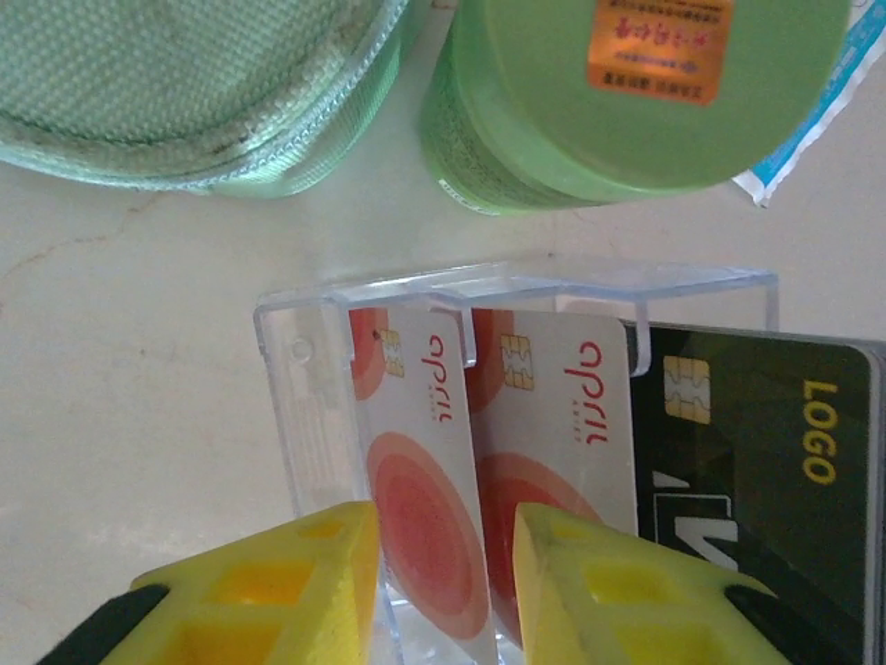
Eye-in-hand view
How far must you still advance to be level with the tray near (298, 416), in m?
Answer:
0.078 metres more.
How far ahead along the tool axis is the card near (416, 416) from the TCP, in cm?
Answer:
3.8 centimetres from the fingertips.
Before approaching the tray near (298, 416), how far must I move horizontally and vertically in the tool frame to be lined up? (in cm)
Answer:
Go 4.9 centimetres left and 3.3 centimetres down.
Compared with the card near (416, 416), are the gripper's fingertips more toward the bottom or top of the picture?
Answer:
The gripper's fingertips are nearer the bottom of the picture than the card near (416, 416).
